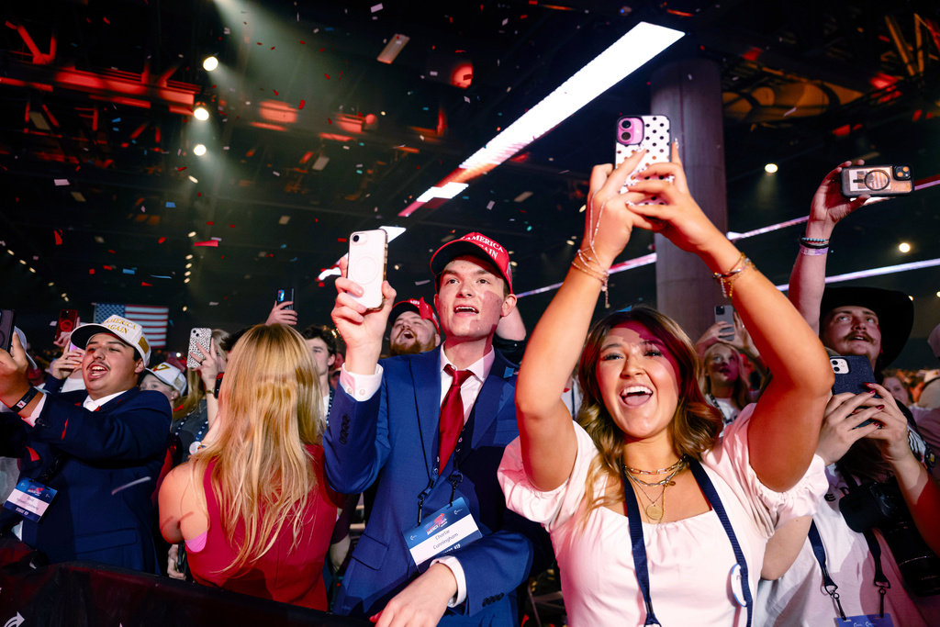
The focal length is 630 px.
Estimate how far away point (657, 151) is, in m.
0.889
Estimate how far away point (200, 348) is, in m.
2.334
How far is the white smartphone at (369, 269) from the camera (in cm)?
114.4
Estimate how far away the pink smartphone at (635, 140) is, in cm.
89.5
